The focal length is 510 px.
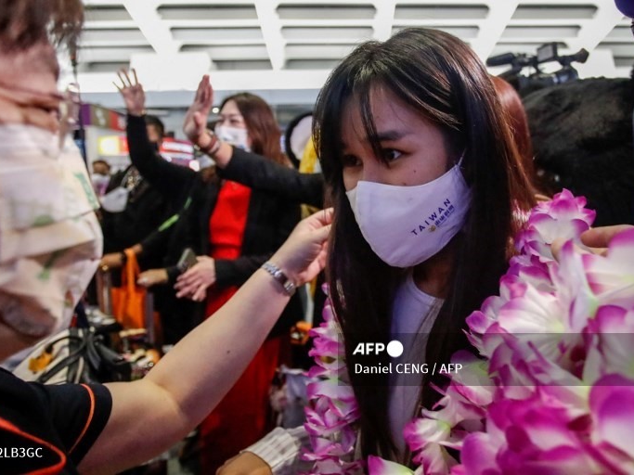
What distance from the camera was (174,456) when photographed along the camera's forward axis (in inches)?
43.4

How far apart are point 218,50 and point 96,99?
0.89 feet

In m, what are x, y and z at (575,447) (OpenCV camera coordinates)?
(0.14, 0.12, 0.29)

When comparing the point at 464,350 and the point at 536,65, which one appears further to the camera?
the point at 536,65

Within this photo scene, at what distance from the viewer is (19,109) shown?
0.38 m

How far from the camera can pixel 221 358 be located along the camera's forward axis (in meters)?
0.73

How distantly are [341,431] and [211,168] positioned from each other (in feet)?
3.48

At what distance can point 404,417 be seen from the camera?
0.62 m

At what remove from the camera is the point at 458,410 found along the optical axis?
0.49m

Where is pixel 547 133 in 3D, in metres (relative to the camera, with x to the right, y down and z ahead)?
(0.55, -0.25, 1.24)

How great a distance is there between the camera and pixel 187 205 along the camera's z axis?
5.00 ft

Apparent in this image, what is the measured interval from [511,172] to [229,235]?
900 millimetres

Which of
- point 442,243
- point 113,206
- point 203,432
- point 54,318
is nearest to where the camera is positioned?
point 54,318

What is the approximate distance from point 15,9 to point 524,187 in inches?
22.4

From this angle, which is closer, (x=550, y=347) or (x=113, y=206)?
(x=550, y=347)

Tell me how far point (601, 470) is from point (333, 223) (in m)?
0.49

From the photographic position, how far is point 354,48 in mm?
673

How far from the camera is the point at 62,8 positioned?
405mm

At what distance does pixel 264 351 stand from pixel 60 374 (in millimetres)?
486

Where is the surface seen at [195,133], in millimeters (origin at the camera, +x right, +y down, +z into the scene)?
(-308, -264, 1279)

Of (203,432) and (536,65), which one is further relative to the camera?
(536,65)

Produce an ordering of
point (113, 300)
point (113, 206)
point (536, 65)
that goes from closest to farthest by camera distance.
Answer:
point (536, 65), point (113, 300), point (113, 206)

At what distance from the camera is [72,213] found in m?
0.42
